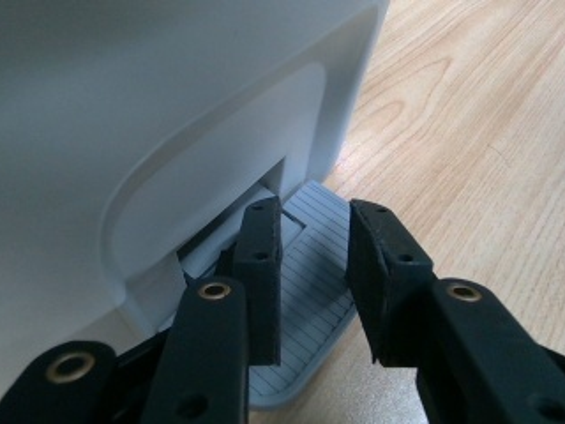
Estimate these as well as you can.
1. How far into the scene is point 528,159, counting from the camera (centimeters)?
16.3 cm
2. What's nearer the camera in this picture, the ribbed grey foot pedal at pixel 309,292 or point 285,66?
point 285,66
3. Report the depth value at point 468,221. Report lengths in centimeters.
14.3 cm
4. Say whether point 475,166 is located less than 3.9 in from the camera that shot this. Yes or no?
no
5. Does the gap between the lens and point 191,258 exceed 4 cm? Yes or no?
yes
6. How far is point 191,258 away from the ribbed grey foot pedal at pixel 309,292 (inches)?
1.2 in
